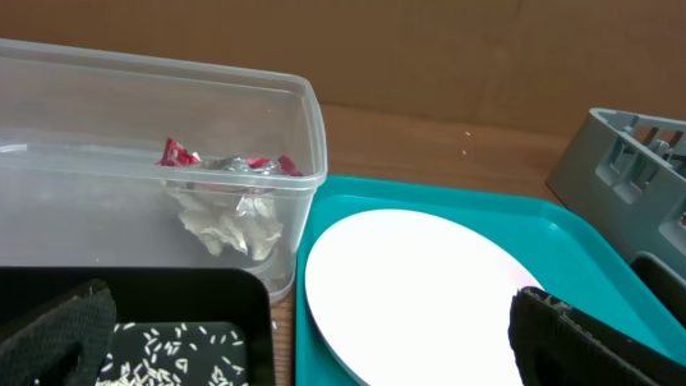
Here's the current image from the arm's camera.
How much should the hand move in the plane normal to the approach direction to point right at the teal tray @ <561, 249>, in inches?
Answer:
9.6in to the right, then 7.4in down.
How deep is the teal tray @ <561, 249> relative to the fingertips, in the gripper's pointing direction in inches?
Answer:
10.0in.
